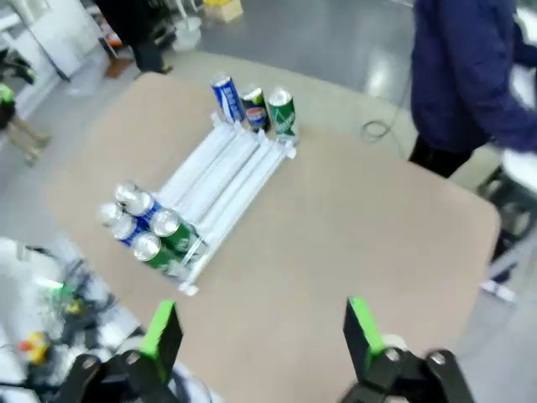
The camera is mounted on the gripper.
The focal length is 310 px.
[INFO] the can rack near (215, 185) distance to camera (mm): 675
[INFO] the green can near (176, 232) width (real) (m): 0.050
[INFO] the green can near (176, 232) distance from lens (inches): 19.3
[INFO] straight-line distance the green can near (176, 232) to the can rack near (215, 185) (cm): 20.9
